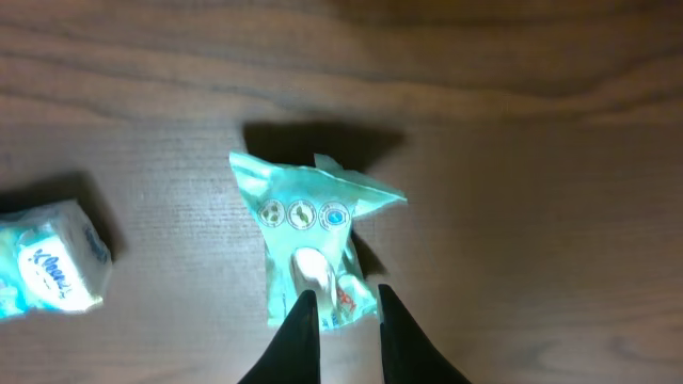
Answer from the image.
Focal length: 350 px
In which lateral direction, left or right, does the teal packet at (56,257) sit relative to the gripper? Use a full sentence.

The lateral correction needed for the teal packet at (56,257) is to the left.

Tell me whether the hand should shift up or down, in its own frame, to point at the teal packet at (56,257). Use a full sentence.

To aim directly at the teal packet at (56,257), the end effector must shift, in its own frame, down.

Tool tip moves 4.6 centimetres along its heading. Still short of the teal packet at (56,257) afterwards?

Yes.

